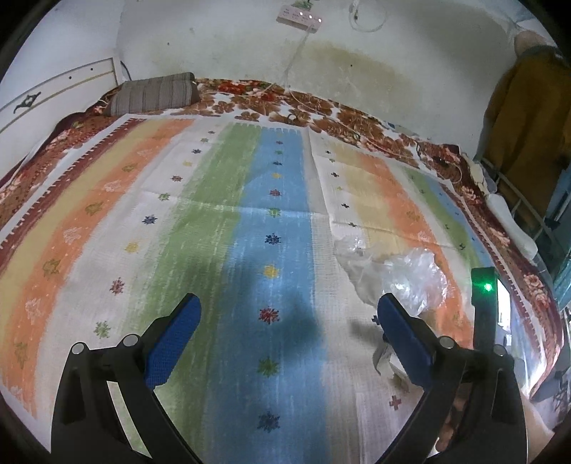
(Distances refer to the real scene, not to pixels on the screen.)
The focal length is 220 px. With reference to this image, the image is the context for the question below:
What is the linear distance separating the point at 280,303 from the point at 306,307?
1.21 inches

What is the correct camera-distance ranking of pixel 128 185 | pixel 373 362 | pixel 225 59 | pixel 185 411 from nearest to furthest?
pixel 185 411 → pixel 373 362 → pixel 128 185 → pixel 225 59

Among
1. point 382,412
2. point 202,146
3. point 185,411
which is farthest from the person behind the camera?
point 202,146

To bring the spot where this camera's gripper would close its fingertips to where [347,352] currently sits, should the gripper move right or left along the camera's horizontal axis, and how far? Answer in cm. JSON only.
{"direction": "right", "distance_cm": 6.6}

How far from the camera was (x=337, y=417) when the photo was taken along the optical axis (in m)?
0.159

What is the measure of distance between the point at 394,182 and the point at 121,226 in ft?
2.148

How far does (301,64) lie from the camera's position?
746 mm

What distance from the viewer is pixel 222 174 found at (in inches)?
15.66

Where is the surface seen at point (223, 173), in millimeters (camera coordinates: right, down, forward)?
(-127, -122, 402)

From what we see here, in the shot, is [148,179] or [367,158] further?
[367,158]

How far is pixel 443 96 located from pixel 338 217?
3.441 ft

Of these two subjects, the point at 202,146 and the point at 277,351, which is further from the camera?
the point at 202,146

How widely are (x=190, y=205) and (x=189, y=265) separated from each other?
11.9cm

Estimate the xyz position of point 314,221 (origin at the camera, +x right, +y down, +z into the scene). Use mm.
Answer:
(42, -24, 359)

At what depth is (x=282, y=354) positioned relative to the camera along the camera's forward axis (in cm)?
20.1

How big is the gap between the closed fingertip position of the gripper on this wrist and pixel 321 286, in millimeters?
152

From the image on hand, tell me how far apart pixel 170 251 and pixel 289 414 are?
0.236 m

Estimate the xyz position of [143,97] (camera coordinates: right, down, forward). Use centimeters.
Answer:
(-56.2, -53.3, 58.0)

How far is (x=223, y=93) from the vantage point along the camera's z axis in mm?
741

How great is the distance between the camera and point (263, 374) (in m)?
0.182

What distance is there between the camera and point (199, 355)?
0.180 metres

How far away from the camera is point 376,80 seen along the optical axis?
2.513ft

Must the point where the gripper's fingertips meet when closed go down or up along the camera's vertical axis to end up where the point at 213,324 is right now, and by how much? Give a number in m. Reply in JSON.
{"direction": "down", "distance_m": 0.058}

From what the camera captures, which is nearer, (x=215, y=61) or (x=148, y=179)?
(x=148, y=179)

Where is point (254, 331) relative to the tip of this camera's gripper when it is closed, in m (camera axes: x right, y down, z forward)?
(-0.035, 0.065, 0.083)

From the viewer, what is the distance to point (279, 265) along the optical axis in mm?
284

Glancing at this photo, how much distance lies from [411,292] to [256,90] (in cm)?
94.0
